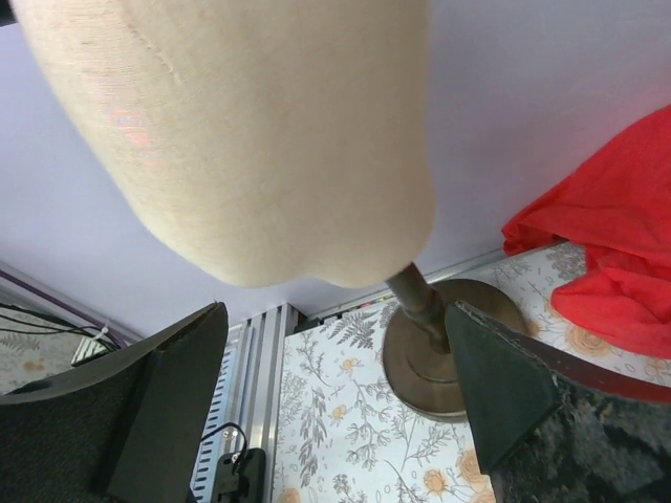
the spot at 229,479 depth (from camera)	47.2 cm
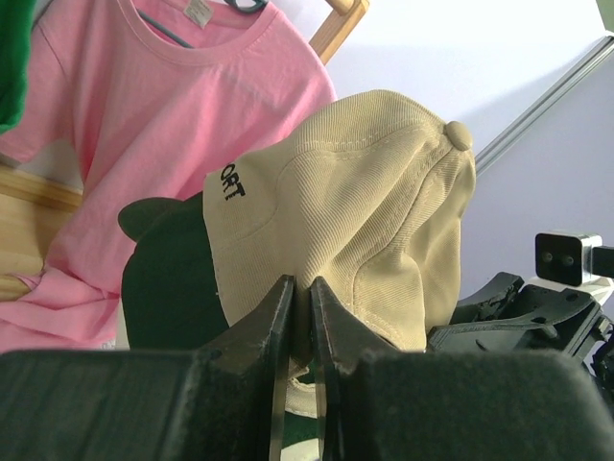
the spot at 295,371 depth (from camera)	13.2 cm
